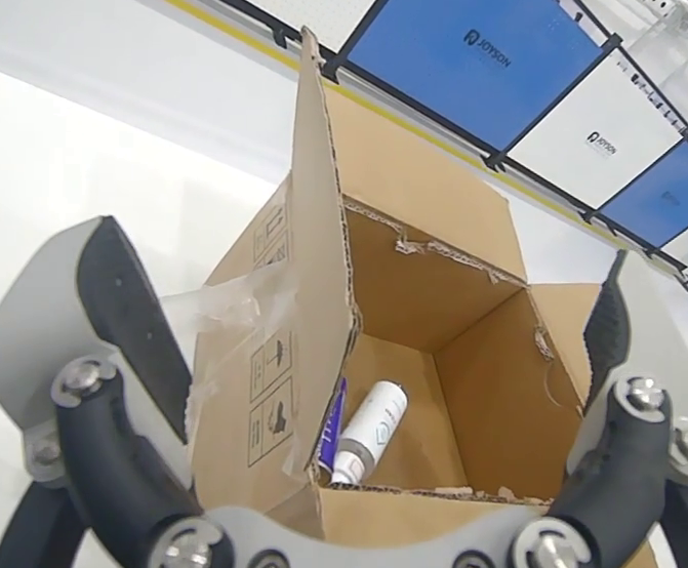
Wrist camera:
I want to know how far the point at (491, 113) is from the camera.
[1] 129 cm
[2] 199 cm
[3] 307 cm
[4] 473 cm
3
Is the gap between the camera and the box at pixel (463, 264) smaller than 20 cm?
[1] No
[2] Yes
1
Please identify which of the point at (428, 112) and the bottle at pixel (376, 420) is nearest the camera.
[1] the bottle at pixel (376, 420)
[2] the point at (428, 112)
1
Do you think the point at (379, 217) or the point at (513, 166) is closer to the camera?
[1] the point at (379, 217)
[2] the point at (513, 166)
1
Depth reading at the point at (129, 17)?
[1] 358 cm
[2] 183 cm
2
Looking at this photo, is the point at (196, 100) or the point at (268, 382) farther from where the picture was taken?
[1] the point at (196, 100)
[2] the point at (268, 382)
1
